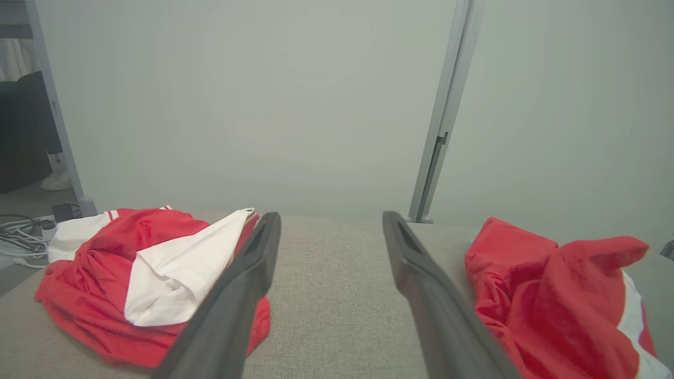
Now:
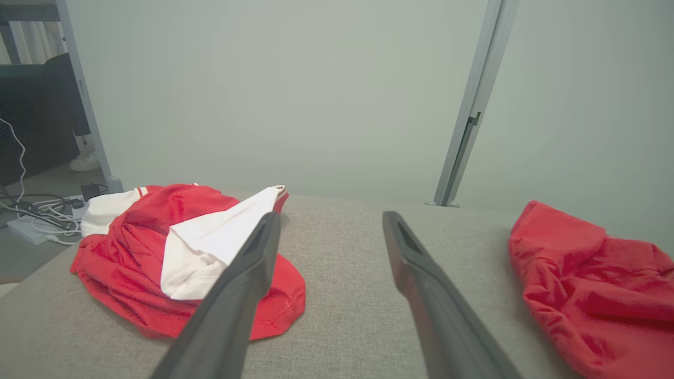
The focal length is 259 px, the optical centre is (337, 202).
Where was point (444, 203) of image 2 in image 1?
[418, 219]
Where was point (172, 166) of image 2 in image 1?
[147, 186]
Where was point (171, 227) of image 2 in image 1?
[138, 253]
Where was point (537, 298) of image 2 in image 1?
[486, 312]
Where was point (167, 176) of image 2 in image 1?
[142, 196]
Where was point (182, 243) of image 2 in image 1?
[149, 269]
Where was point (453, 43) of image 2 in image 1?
[419, 69]
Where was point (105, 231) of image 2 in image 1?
[72, 258]
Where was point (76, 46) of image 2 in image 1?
[49, 68]
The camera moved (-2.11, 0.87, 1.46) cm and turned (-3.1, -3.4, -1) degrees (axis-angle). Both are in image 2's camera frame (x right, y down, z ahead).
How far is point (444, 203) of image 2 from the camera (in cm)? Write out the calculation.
Match in image 1: (418, 219)
Lens distortion: small
With the camera's turn undone = (418, 219) rotated by (3.1, 3.4, 1) degrees = (435, 207)
Disparity in x = 435 - 444 = -9 px, too small to triangulate
Depth by eye ~ 76.7 cm
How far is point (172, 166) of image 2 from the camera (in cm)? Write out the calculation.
Match in image 1: (147, 186)
Lens distortion: small
With the camera's turn undone = (147, 186) rotated by (3.1, 3.4, 1) degrees = (169, 170)
Disparity in y = 170 - 166 = 4 px, too small to triangulate
Depth by eye ~ 70.6 cm
